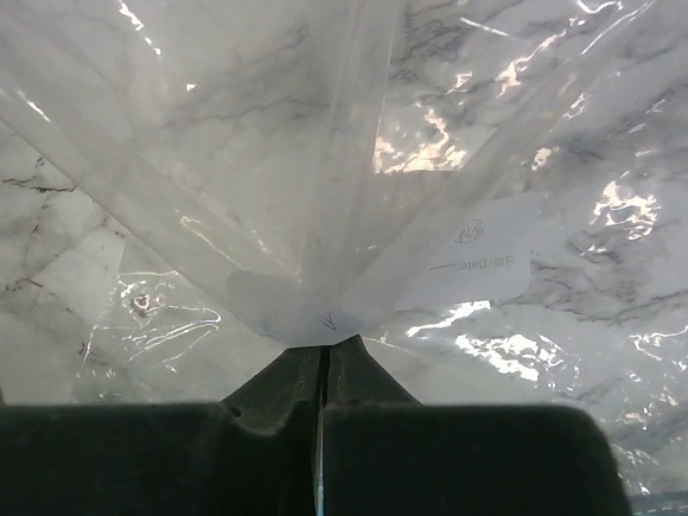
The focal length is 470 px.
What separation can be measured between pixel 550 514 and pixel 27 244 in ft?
0.638

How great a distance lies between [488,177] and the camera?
15.2 cm

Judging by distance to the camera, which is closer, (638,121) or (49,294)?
(638,121)

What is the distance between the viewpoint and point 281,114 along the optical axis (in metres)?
0.149

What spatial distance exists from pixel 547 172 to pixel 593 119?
0.021 m

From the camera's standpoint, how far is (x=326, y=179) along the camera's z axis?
0.156m

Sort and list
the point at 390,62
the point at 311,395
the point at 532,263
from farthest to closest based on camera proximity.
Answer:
the point at 532,263 → the point at 390,62 → the point at 311,395

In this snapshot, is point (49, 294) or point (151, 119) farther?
point (49, 294)

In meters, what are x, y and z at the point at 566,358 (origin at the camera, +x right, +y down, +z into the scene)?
(0.085, 0.039, 0.175)

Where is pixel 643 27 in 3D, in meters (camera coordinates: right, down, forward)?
(0.087, -0.067, 0.133)

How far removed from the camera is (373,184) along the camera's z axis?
156 millimetres

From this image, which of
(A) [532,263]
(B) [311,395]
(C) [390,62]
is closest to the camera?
(B) [311,395]

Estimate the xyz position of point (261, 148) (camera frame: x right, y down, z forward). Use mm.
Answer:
(-27, -36, 153)

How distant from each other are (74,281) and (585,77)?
0.190 metres

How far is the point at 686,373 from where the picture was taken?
0.174 m

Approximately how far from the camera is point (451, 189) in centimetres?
15.4

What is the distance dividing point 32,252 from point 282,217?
0.315 feet

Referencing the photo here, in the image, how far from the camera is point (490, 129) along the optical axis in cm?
14.6

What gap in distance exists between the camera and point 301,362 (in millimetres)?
100

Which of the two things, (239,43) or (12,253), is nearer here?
(239,43)

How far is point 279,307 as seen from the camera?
6.87 inches

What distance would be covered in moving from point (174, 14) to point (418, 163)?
0.285ft

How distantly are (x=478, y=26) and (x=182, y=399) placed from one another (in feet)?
0.577
